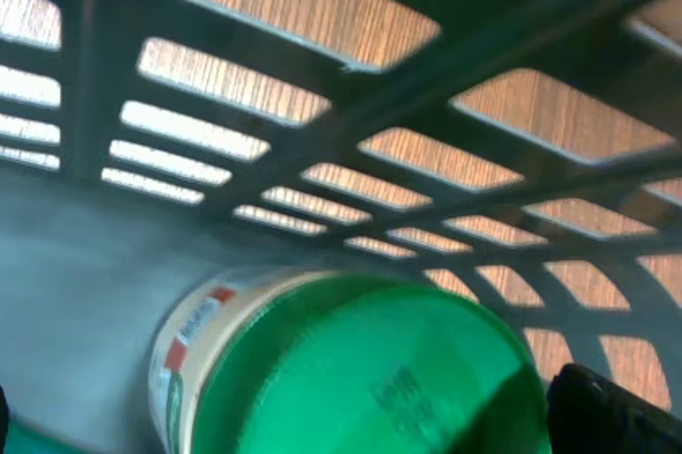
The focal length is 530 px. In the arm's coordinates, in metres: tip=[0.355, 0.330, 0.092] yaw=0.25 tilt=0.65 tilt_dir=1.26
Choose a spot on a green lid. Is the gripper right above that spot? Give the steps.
Green lid: at (373, 404)
Spot straight below the gripper: (274, 397)
Gap right in the image ≈ 0.012 m
Gap up in the image ≈ 0.001 m
Image right, in the arm's axes = (cos(yaw), sin(yaw)) = (cos(0.25), sin(0.25)) = (0.969, 0.247)
Image up, in the arm's axes = (-sin(yaw), cos(yaw)) = (-0.247, 0.969)
Move = gap right × image right + gap up × image up = 0.012 × (0.969, 0.247) + 0.001 × (-0.247, 0.969) = (0.011, 0.004) m
Goal = tip + move = (0.355, 0.330) + (0.011, 0.004) = (0.366, 0.334) m
Length of the move = √(0.011² + 0.004²) = 0.012 m
Lined up (within 0.02 m)? 0.012 < 0.02, so yes
